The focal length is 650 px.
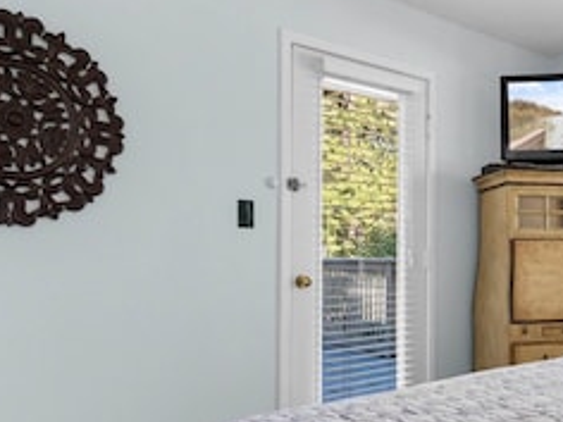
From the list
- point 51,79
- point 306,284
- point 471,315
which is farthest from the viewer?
point 471,315

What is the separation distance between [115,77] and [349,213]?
48.1 inches

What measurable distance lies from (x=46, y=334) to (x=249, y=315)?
2.57 ft

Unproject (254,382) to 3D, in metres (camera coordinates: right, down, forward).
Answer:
(-0.10, 0.75, 2.84)

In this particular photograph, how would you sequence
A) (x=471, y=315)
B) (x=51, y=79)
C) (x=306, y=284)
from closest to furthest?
(x=51, y=79)
(x=306, y=284)
(x=471, y=315)

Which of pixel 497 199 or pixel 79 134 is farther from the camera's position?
pixel 497 199

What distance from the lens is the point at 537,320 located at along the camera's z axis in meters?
3.10

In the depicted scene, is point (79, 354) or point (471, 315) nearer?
point (79, 354)

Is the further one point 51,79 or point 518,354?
point 518,354

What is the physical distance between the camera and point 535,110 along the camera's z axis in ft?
11.7

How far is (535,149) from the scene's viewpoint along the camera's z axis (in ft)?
11.6

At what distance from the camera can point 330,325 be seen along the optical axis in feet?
10.3

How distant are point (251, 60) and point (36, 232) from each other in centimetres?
113

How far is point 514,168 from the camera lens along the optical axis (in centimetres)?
335

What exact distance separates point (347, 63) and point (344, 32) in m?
0.15

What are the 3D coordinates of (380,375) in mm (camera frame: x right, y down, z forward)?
(527, 859, 3293)

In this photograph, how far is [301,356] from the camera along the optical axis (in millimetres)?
3011

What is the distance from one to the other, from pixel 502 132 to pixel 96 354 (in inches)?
95.9

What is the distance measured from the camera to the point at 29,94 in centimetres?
243

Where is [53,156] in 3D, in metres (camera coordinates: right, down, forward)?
(-0.75, -0.18, 2.46)

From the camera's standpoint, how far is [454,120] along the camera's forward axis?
366 cm

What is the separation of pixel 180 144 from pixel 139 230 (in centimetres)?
38

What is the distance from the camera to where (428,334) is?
3417mm
